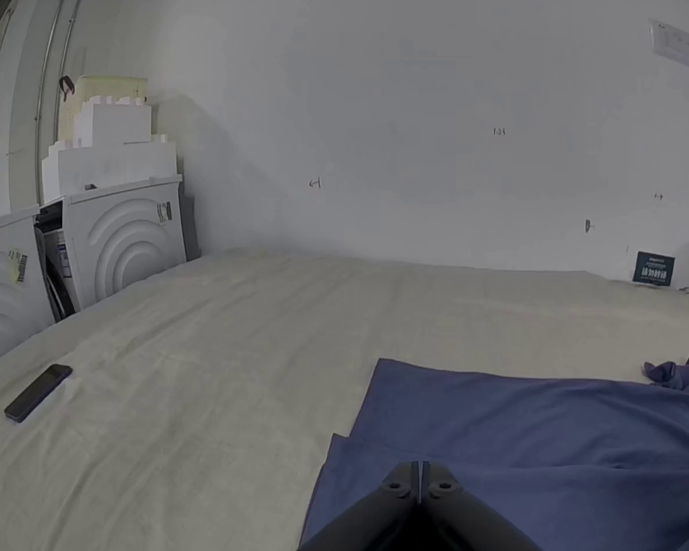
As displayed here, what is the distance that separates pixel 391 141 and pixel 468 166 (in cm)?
27.5

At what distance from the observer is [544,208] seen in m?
0.951

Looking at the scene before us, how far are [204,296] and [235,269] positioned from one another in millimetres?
242

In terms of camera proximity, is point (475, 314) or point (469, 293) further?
point (469, 293)

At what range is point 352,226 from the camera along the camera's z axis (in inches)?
47.69

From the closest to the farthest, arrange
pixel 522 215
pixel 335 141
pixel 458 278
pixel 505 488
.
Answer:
pixel 505 488 → pixel 458 278 → pixel 522 215 → pixel 335 141

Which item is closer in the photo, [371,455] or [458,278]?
[371,455]

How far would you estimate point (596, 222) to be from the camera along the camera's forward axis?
890 mm

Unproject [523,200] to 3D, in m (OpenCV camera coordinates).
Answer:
(0.577, -0.268, 0.972)

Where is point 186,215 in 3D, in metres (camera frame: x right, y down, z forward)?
(-0.755, -0.295, 1.474)

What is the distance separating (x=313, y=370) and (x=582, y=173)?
1.037 metres

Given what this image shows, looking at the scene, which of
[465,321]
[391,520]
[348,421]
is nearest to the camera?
[391,520]

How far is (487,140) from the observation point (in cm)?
96.7

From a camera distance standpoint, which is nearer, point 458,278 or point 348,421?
point 348,421

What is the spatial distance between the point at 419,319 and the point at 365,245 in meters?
0.632

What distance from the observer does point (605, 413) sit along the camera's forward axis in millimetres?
297

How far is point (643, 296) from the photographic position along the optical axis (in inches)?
26.90

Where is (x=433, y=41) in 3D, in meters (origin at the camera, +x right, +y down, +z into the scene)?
(0.250, -0.816, 0.936)

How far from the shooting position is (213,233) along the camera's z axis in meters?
1.453

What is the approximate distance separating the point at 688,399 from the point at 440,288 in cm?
60.3

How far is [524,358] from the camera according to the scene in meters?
0.456

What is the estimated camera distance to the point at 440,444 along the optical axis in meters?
0.308

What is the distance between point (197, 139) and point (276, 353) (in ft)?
4.122
